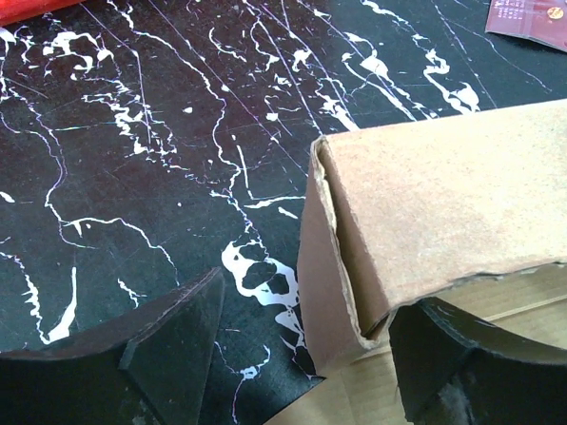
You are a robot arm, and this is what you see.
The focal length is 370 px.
Is it a move to the right to line the TCP up with the cardboard at (425, 208)? Yes or no? yes
how much further forward from the jaw tips to the small red packet at (550, 23)
Reply in plain English. Roughly 20.3 centimetres.
Identify whether the small red packet at (550, 23) is left or right of the gripper in the image. Reply in plain English. I'd say right.
I want to know how far the cardboard at (425, 208) is from the camera. Reply in plain English. Maybe 8.3 centimetres.
